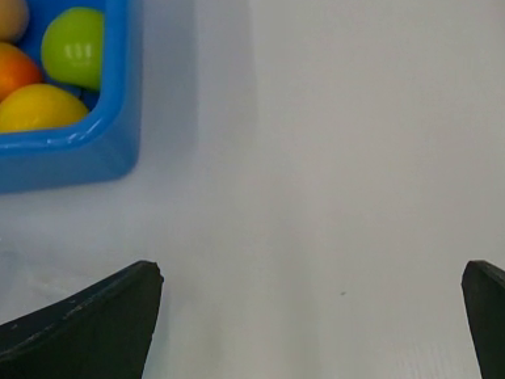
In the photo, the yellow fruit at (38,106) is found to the left of the gripper.
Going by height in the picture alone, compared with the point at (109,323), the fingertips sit higher.
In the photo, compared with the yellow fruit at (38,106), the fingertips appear lower.
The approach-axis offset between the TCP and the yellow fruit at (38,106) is 24.2 cm.
